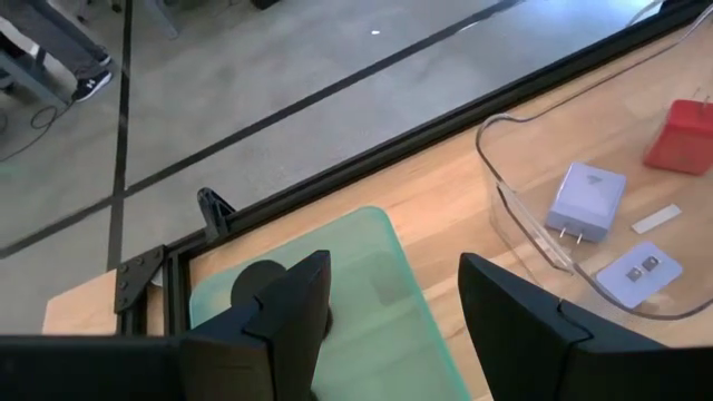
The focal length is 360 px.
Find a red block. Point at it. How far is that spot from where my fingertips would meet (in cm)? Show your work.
Where the fingertips would meet: pixel (393, 267), depth ≈ 11.0 cm
Red block: pixel (680, 152), depth ≈ 29.8 cm
Forward = object depth - fingertip depth = 29.8 - 11.0 = 18.8 cm
Right of the fingertips ≈ 25.8 cm
Down from the fingertips ≈ -6.3 cm
Straight-line distance = √(forward² + right² + down²) = √(18.8² + 25.8² + (-6.3)²) = 32.5 cm
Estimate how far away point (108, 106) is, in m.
2.360
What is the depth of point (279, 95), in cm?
192.5
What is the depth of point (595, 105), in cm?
37.9
